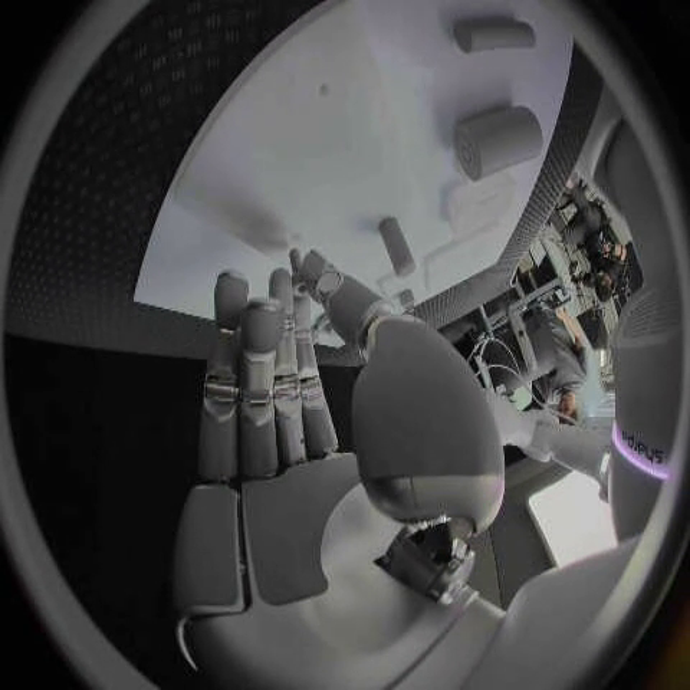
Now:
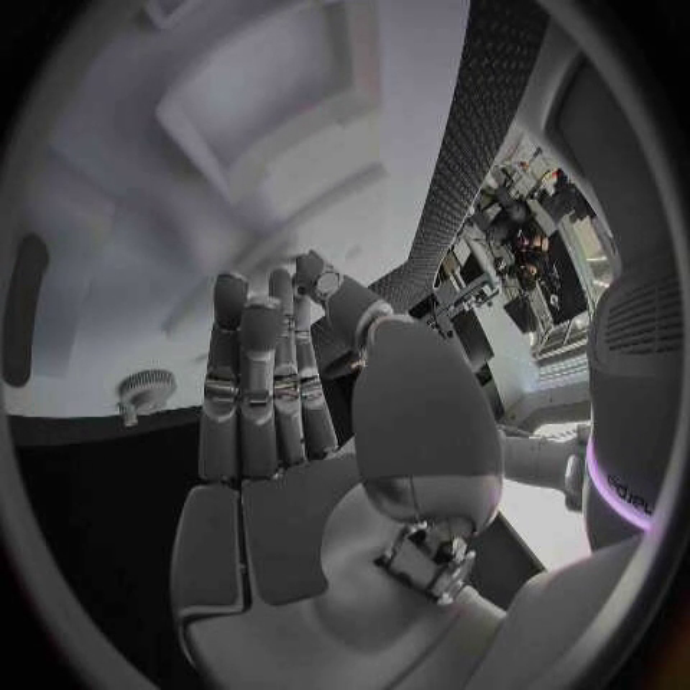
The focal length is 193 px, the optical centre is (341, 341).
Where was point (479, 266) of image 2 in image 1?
[553, 269]
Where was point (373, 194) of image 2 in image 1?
[491, 230]
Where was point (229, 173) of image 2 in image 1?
[450, 220]
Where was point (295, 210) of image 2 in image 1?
[461, 236]
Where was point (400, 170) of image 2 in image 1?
[504, 218]
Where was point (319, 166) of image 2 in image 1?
[476, 220]
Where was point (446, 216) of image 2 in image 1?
[524, 235]
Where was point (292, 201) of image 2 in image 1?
[462, 232]
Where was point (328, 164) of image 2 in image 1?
[479, 220]
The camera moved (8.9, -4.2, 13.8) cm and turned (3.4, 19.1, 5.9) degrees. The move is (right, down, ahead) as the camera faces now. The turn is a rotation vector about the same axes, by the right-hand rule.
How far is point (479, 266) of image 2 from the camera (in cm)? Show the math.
In image 1: (553, 269)
Lens distortion: too large to triangulate
Depth ≈ 109.7 cm
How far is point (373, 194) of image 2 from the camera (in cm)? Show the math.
In image 1: (491, 230)
Lens distortion: too large to triangulate
Depth ≈ 11.4 cm
